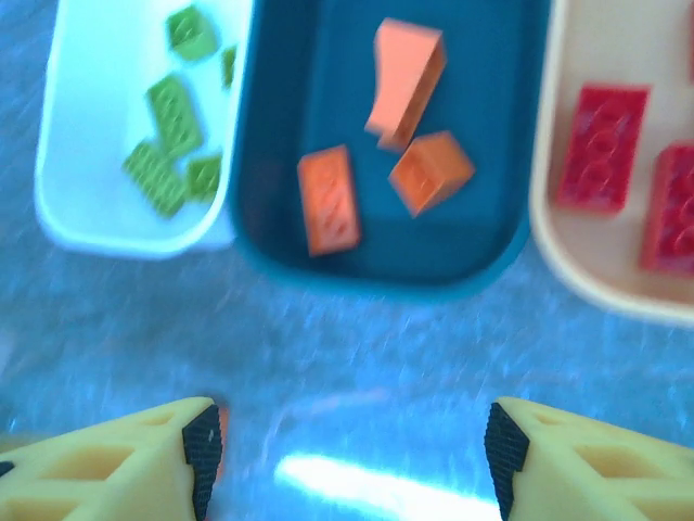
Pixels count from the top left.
What length does the orange brick at (326, 181) have?
Answer: 68 mm
Camera-to-orange brick at (326, 181) range?
Answer: 279 mm
In the real world, how wide is the orange brick at (326, 181)?
Answer: 34 mm
